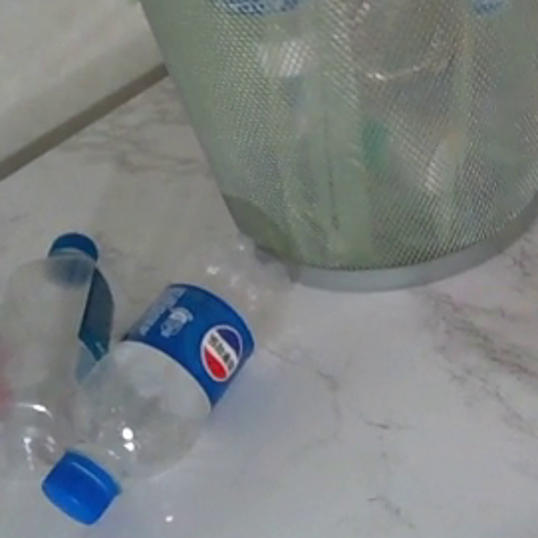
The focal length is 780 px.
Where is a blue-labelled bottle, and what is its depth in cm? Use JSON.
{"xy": [145, 403], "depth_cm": 35.9}
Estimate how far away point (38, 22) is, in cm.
75.2
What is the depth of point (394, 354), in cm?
40.5
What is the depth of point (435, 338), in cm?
40.8
